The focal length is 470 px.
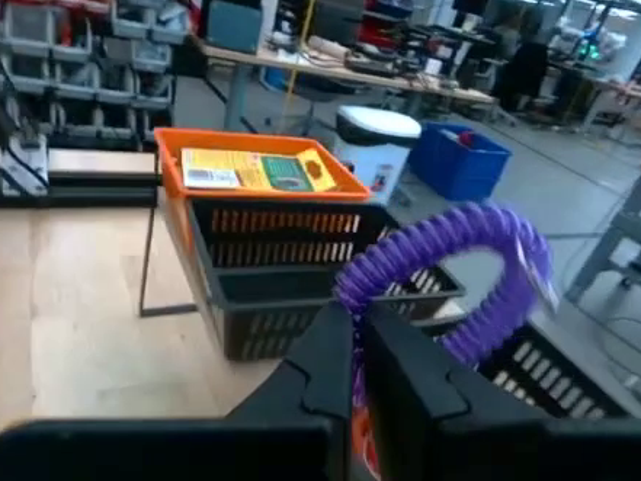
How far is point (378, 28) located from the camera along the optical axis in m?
3.70

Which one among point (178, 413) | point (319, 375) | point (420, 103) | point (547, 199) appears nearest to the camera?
point (319, 375)

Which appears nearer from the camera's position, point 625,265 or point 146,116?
point 146,116

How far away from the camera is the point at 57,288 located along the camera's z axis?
492 mm

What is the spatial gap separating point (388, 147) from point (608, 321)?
1.39 meters

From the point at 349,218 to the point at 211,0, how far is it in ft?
6.60

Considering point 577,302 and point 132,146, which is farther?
point 577,302

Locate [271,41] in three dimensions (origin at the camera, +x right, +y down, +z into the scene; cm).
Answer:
(-24.7, -98.7, 236.0)

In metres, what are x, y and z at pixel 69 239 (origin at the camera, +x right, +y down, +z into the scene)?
(-0.304, -0.002, 0.566)

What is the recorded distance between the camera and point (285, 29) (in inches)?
101.62

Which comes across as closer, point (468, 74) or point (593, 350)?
point (593, 350)

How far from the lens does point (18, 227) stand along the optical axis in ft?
1.83

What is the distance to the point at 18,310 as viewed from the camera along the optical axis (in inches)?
17.83

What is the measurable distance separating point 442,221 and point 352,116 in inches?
88.21

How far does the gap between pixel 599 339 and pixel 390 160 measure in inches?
50.63

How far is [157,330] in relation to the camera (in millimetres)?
479

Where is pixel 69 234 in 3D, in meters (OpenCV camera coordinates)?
(-0.307, -0.007, 0.571)

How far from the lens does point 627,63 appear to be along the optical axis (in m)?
4.75

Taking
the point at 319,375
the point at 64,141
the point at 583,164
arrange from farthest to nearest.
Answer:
the point at 583,164
the point at 64,141
the point at 319,375

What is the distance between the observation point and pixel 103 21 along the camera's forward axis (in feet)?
6.53

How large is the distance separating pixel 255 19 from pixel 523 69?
3388mm

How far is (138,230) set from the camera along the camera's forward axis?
2.027 ft

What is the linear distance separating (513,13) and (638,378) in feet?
12.54
